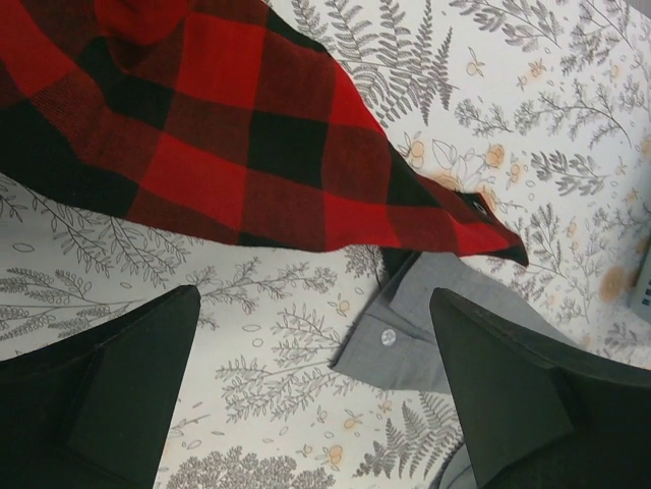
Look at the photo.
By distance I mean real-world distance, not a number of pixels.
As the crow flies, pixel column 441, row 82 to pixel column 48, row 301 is 26 cm.
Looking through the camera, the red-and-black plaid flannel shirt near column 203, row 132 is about 18 cm away.
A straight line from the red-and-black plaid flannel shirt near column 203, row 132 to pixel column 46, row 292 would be 11 cm long.
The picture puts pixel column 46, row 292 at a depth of 19 cm.
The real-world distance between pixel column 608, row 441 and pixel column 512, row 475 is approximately 4 cm.
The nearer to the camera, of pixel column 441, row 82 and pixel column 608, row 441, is pixel column 608, row 441.
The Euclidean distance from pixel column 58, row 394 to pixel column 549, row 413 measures 9 cm.
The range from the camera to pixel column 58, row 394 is 7 cm.
